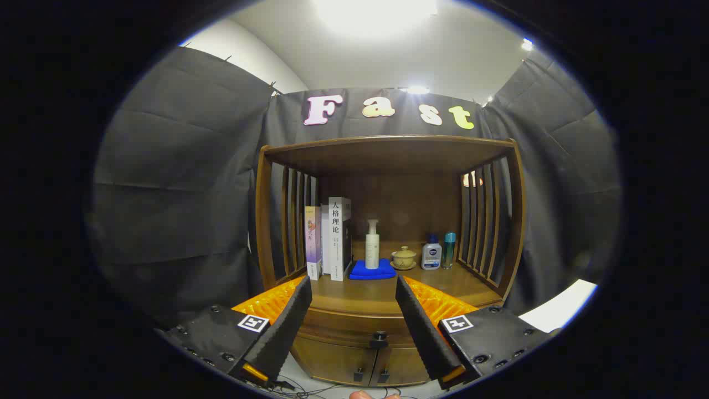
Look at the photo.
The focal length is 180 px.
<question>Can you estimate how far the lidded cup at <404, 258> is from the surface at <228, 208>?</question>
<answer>The real-world distance between the surface at <228, 208> and the lidded cup at <404, 258> is approximately 88.0 cm.</answer>
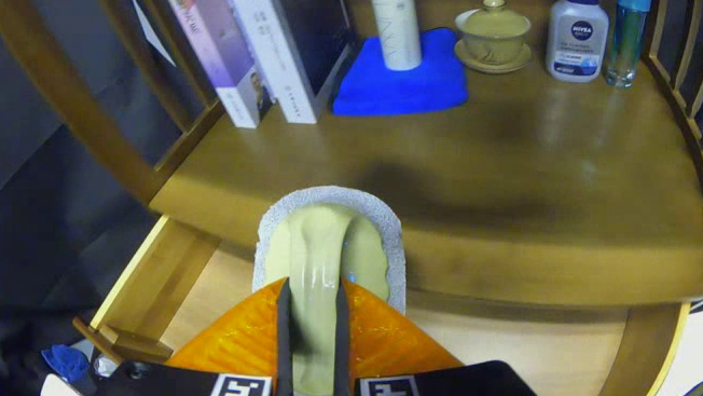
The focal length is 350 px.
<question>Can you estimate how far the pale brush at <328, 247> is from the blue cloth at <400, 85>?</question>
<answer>The real-world distance between the blue cloth at <400, 85> and the pale brush at <328, 247> is approximately 26.4 cm.</answer>
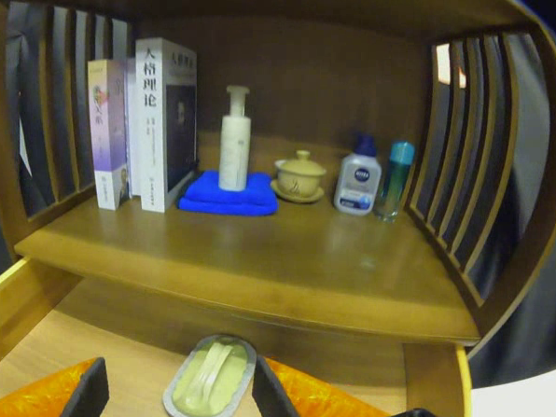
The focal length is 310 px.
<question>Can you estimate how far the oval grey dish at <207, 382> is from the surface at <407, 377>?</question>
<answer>The real-world distance between the surface at <407, 377> and the oval grey dish at <207, 382> is approximately 26.2 cm.</answer>
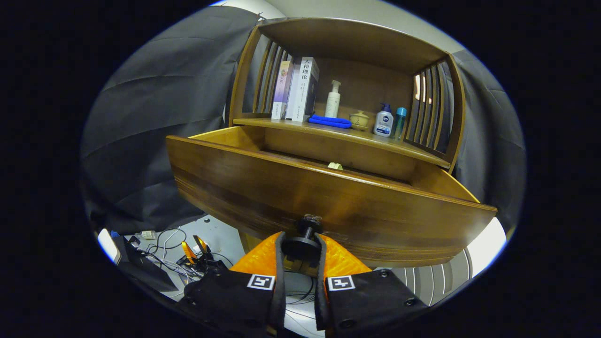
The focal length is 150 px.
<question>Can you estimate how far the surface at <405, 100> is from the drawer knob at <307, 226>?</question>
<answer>The real-world distance between the drawer knob at <307, 226> and the surface at <405, 100> is approximately 66.2 cm.</answer>
